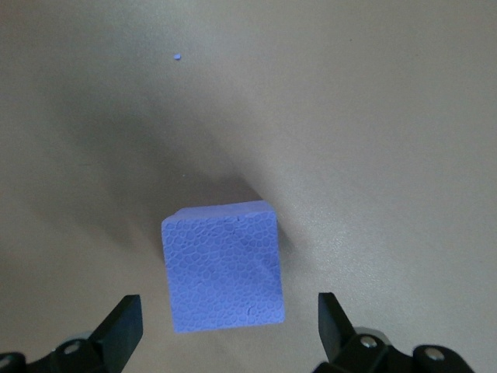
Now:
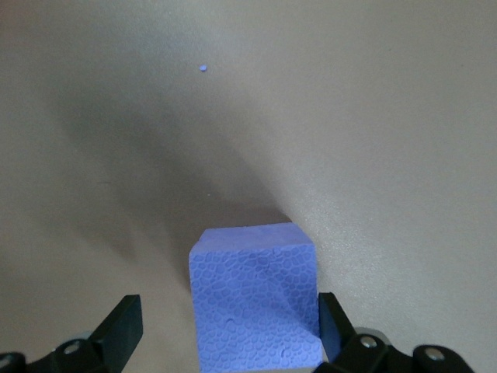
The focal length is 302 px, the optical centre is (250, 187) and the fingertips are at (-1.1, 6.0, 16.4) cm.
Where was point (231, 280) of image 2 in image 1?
[200, 246]
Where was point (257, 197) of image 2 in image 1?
[229, 177]
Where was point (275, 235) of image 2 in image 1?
[243, 207]
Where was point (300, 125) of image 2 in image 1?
[268, 110]
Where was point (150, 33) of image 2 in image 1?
[126, 23]
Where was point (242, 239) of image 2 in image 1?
[212, 211]
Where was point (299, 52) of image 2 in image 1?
[267, 42]
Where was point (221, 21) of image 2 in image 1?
[194, 12]
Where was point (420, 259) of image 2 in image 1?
[381, 235]
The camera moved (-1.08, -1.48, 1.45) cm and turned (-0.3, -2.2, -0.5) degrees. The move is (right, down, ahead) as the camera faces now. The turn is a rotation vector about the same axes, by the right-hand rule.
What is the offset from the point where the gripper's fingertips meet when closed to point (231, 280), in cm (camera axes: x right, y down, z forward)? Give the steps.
Match in image 1: (200, 246)
Lens distortion: small
Corrected for the turn = (200, 246) rotated by (0.3, 2.2, 0.5) degrees = (211, 244)
Disparity in y = 244 − 280 = -36 px
Pixels from centre = 244 − 187 = 57 px
Depth = (focal length × move down − pixels from centre × move ahead) / disparity = (302 × (-1.48) − 57 × 1.45) / (-36) = (-446.96 − 82.65) / (-36) = -529.61 / (-36) = 14.7 cm
Right of the camera = (x − centre x) × depth / focal length = (231 − 250) × 14.7 / 302 = -0.9 cm
Down from the camera = (y − centre y) × depth / focal length = (280 − 187) × 14.7 / 302 = 4.5 cm
Offset = (right, down, depth) − fingertips = (-0.9, 4.5, 14.7) − (-1.1, 6.0, 16.4) = (0.2, -1.5, -1.7) cm
Is that point where the fingertips would close? maybe
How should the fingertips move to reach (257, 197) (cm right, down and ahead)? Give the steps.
Match in image 1: (229, 177)
Lens distortion: small
Corrected for the turn = (229, 177) rotated by (0.3, 2.2, 0.5) degrees = (241, 175)
Disparity in y = 175 − 197 = -22 px
Pixels from centre = 175 − 187 = -12 px
Depth = (focal length × move down − pixels from centre × move ahead) / disparity = (302 × (-1.48) − (-12) × 1.45) / (-22) = (-446.96 − (-17.4)) / (-22) = -429.56 / (-22) = 19.5 cm
Right of the camera = (x − centre x) × depth / focal length = (257 − 250) × 19.5 / 302 = 0.5 cm
Down from the camera = (y − centre y) × depth / focal length = (197 − 187) × 19.5 / 302 = 0.6 cm
Offset = (right, down, depth) − fingertips = (0.5, 0.6, 19.5) − (-1.1, 6.0, 16.4) = (1.6, -5.4, 3.1) cm
Is that point where the fingertips would close? no
